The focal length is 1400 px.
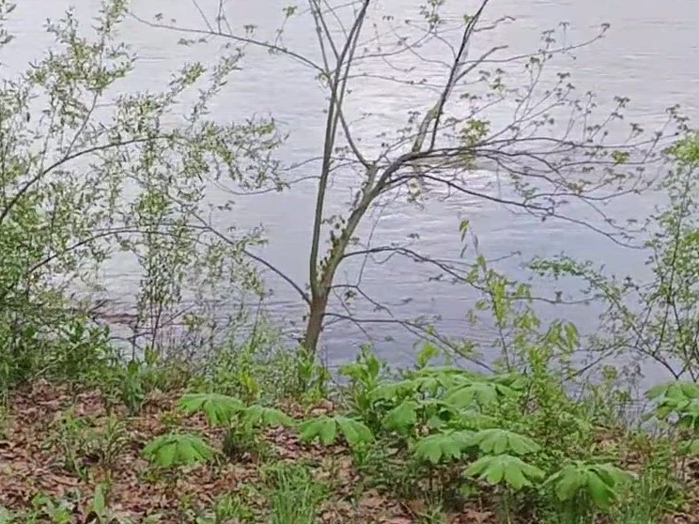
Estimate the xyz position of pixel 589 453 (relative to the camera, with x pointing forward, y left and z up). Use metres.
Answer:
(4.80, -0.81, -0.65)

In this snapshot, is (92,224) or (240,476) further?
(92,224)

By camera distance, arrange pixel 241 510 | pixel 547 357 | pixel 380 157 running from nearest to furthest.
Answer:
1. pixel 241 510
2. pixel 547 357
3. pixel 380 157

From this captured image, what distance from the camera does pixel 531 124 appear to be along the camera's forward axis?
848 cm

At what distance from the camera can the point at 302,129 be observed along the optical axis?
11.3 meters

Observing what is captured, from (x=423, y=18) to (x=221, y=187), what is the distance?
1.64 meters

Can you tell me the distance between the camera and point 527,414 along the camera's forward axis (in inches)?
198

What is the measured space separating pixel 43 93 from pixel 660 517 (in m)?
3.56

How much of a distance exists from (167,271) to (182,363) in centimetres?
69

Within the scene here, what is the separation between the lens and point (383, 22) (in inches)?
336

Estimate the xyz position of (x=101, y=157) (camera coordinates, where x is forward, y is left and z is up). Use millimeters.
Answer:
(6506, 1160, 491)

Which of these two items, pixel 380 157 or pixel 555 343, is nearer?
pixel 555 343

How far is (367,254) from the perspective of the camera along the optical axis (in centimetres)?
891

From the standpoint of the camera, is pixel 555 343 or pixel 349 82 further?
pixel 349 82

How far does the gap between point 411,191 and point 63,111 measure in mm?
2803

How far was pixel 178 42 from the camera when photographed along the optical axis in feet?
29.5

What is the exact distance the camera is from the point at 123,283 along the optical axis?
7291mm

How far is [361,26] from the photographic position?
8243mm

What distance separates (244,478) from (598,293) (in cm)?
439

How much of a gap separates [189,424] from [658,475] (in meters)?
1.69

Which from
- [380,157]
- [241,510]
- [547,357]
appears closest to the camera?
[241,510]

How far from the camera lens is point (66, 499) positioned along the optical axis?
4266mm

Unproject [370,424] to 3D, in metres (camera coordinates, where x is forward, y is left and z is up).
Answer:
(4.86, -0.07, -0.57)
